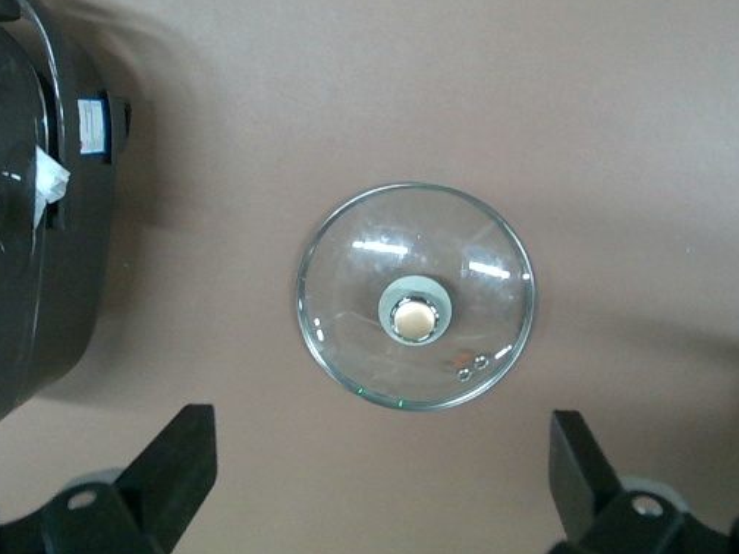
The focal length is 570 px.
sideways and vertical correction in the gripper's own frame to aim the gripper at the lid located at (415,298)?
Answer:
0.6cm to the right, 3.6cm down
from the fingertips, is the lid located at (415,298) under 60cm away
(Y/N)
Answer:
Y
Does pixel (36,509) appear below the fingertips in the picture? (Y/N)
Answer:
Y
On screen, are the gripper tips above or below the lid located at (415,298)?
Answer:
below
